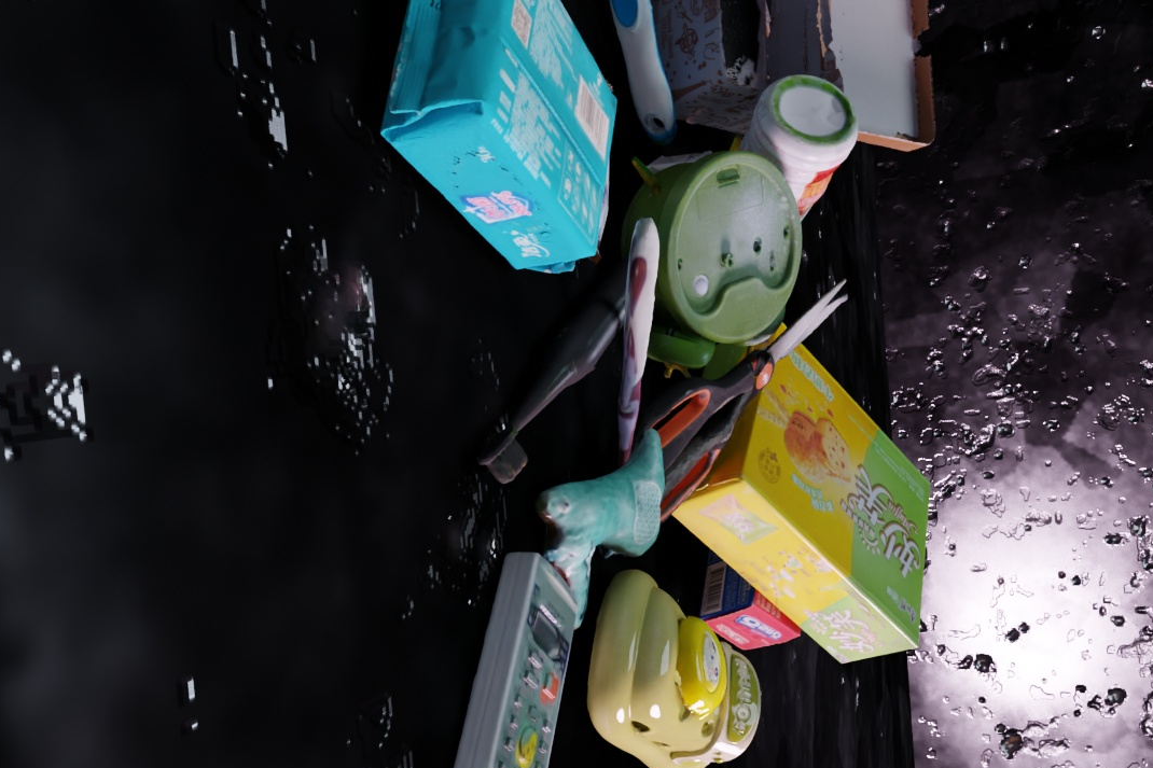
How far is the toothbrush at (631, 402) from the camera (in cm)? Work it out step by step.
Edges: (640, 218), (635, 555)
True size across the view ≈ 18.0 cm
Size in pixels = sqrt((640 - 635)^2 + (555 - 218)^2) = 337 px
Focal length ≈ 990 px
Depth = focal length * true size / size in pixels = 990 * 18.0 / 337 = 52.9 cm
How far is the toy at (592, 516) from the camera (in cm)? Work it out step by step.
Edges: (655, 430), (576, 625)
True size across the view ≈ 10.6 cm
Size in pixels = sqrt((655 - 576)^2 + (625 - 430)^2) = 210 px
Depth = focal length * true size / size in pixels = 990 * 10.6 / 210 = 50.0 cm
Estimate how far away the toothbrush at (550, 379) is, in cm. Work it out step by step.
Edges: (627, 267), (490, 473)
True size across the view ≈ 12.4 cm
Size in pixels = sqrt((627 - 490)^2 + (473 - 267)^2) = 247 px
Depth = focal length * true size / size in pixels = 990 * 12.4 / 247 = 49.7 cm
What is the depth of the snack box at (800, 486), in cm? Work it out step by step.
Edges: (713, 466), (918, 646)
True size across the view ≈ 19.9 cm
Size in pixels = sqrt((918 - 713)^2 + (646 - 466)^2) = 273 px
Depth = focal length * true size / size in pixels = 990 * 19.9 / 273 = 72.2 cm
